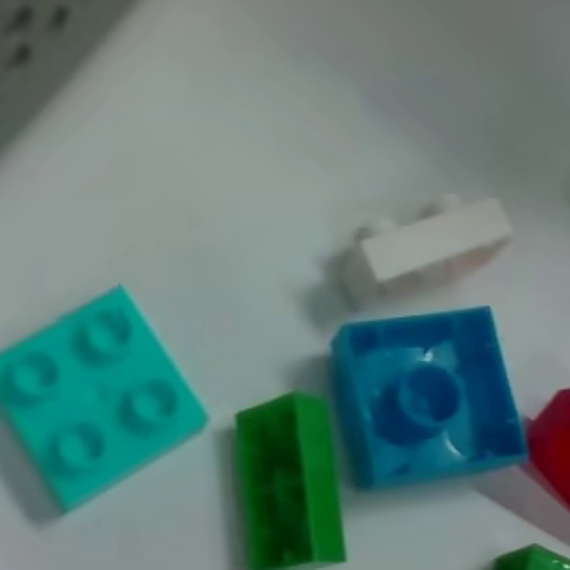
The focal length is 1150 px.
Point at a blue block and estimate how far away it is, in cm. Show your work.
Location: (94, 399)
Opposite edges: (20, 441), (164, 352)
Size in pixels = sqrt((164 - 20)^2 + (441 - 352)^2) = 169 px
Physical size: about 3.1 cm
Depth = focal length * physical size / size in pixels = 1150 * 3.1 / 169 = 21.1 cm
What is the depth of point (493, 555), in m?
0.228
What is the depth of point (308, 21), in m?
0.253
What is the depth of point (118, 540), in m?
0.215
